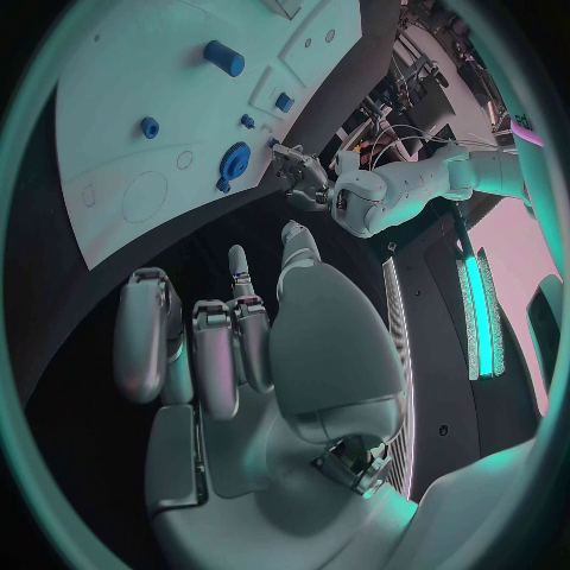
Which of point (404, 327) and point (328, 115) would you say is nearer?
point (328, 115)

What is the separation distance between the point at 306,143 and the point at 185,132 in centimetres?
43.3

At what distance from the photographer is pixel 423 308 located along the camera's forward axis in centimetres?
128.9

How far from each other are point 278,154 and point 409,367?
1642 mm

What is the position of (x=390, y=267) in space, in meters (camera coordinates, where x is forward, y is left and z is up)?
(2.180, -1.728, 0.217)

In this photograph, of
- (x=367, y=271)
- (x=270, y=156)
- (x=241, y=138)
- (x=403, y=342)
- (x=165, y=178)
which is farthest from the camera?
(x=367, y=271)

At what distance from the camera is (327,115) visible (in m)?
0.365

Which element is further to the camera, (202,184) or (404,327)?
(404,327)

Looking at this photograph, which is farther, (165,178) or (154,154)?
(165,178)

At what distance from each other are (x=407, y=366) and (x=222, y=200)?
5.565 ft

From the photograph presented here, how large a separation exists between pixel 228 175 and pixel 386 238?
2.670 meters

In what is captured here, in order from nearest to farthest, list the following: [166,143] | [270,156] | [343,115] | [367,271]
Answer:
[166,143] → [270,156] → [343,115] → [367,271]

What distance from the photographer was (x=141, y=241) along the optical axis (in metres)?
0.187

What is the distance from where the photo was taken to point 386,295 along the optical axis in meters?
1.992

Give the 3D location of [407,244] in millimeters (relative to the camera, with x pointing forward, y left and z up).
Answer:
(2093, -2073, 534)

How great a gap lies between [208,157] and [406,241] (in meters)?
2.896

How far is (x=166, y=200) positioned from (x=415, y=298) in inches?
84.87

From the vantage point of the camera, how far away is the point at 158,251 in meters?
0.242

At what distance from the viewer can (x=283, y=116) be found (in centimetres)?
23.2

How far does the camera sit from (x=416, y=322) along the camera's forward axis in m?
1.296

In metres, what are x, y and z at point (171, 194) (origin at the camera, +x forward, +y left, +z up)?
(0.177, 0.151, 0.100)

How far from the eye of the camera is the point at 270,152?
0.318 metres

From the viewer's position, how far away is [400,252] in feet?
7.172
